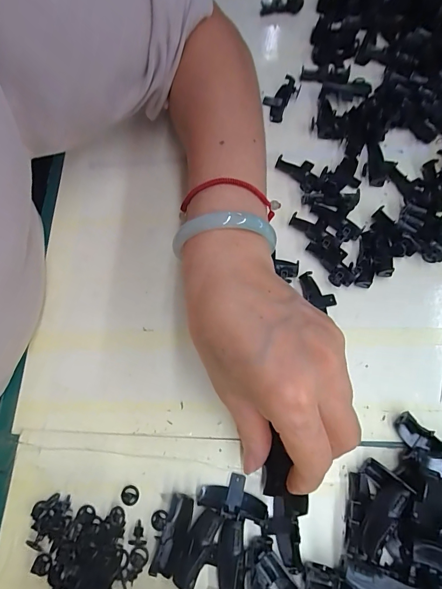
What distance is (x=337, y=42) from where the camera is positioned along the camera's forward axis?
1.070ft

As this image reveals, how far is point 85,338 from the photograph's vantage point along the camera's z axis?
0.26m

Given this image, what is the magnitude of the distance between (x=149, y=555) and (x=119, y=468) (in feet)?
0.17

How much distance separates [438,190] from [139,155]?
23.6 centimetres

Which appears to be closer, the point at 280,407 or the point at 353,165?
the point at 280,407

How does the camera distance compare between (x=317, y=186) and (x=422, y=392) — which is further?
(x=317, y=186)

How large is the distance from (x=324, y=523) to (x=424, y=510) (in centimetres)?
5.5

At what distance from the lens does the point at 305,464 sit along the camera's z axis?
0.16m

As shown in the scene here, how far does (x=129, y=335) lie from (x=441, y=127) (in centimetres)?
29.4

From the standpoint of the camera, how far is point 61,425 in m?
0.23

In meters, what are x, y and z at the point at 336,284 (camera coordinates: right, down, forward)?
(0.082, -0.007, 0.255)

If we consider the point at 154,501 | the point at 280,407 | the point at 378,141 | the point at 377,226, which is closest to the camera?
the point at 280,407

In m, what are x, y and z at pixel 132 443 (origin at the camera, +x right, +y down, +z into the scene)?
(-0.057, 0.096, 0.229)

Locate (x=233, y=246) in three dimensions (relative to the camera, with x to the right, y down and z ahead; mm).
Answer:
(7, -25, 185)

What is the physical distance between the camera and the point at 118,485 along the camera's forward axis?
221 millimetres

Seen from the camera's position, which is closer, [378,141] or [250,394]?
[250,394]

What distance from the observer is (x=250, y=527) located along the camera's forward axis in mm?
212

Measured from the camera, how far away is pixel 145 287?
26.6 centimetres

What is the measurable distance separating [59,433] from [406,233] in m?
0.27

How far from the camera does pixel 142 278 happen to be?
0.27 metres

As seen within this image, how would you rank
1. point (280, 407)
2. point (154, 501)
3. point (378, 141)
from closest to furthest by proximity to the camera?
point (280, 407)
point (154, 501)
point (378, 141)

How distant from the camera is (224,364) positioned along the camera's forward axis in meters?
0.17

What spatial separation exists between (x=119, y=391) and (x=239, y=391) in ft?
0.35
